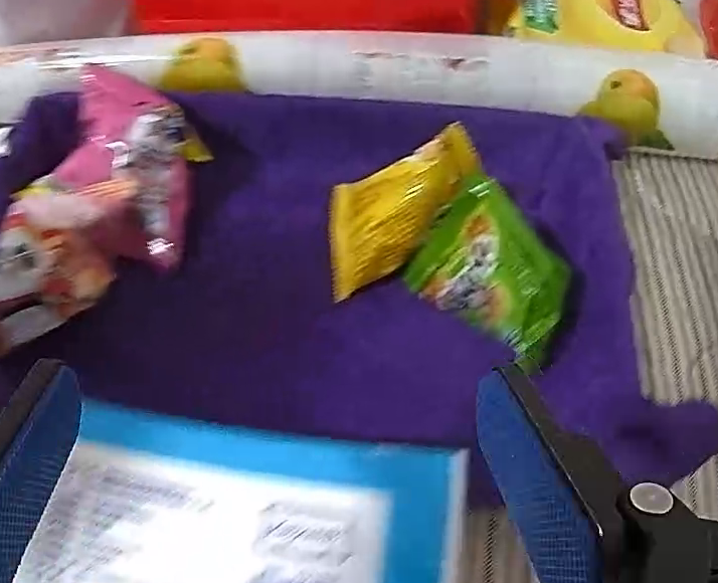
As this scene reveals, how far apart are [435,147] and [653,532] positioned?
8.54 inches

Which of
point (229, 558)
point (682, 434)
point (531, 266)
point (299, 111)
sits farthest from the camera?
point (299, 111)

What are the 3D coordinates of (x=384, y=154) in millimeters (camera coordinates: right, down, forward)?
(15, -76, 341)

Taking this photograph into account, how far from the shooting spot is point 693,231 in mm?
330

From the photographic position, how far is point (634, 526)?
76 mm

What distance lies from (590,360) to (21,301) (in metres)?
0.250

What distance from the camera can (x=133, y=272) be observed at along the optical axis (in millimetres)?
303

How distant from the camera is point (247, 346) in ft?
0.923

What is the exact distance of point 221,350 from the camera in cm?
28.0

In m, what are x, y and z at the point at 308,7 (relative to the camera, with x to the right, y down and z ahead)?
(-0.029, -0.174, 0.351)

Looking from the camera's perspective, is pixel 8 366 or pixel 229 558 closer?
pixel 229 558

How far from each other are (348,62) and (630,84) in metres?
0.163

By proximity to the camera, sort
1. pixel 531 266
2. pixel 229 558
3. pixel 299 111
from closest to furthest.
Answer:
pixel 229 558 < pixel 531 266 < pixel 299 111

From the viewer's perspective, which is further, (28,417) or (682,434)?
(682,434)

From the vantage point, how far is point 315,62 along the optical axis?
0.325 metres

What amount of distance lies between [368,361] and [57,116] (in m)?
0.238

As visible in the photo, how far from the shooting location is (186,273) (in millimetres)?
305

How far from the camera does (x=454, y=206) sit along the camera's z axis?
0.268 metres

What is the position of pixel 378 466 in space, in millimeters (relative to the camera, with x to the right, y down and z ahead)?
(7, 56, 192)

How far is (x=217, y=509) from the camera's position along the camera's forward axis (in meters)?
0.181

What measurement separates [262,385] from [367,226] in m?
0.086

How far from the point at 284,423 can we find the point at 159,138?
5.94 inches

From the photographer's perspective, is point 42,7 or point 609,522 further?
point 42,7
